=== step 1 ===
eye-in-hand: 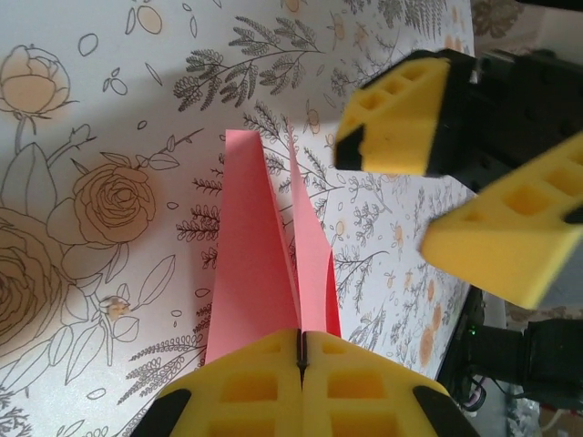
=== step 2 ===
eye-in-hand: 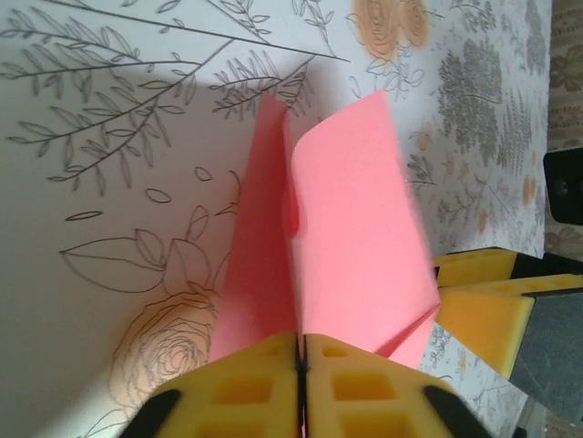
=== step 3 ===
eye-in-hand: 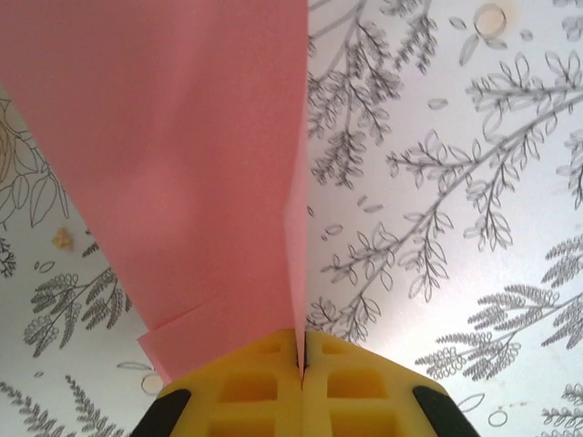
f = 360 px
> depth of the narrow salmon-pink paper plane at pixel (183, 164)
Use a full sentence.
The distance between the lens and the narrow salmon-pink paper plane at pixel (183, 164) is 4.4 inches.
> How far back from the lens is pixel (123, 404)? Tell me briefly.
Pixel (123, 404) appears at a camera distance of 4.9 inches.
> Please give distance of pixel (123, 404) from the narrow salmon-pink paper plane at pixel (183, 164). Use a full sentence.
Measured point to point, pixel (123, 404) and the narrow salmon-pink paper plane at pixel (183, 164) are 3.5 inches apart.
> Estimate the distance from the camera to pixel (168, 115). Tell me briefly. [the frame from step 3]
The depth of pixel (168, 115) is 4.3 inches.
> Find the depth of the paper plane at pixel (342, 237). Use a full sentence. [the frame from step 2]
The distance between the lens and the paper plane at pixel (342, 237) is 5.3 inches.
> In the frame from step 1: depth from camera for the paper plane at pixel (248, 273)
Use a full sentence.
The paper plane at pixel (248, 273) sits 6.0 inches from the camera.
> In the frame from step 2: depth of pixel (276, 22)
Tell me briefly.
Pixel (276, 22) is at a depth of 4.9 inches.
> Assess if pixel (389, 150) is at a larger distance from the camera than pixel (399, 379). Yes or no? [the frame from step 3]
Yes
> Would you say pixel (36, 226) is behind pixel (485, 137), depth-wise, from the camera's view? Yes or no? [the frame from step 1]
No
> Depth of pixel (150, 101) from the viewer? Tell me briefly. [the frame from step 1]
The depth at pixel (150, 101) is 4.9 inches.
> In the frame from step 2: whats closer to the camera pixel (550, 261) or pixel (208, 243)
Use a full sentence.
When pixel (550, 261) and pixel (208, 243) are compared by distance to the camera, the closer is pixel (208, 243).
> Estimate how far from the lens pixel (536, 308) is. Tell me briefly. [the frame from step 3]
The distance from the camera to pixel (536, 308) is 4.5 inches.
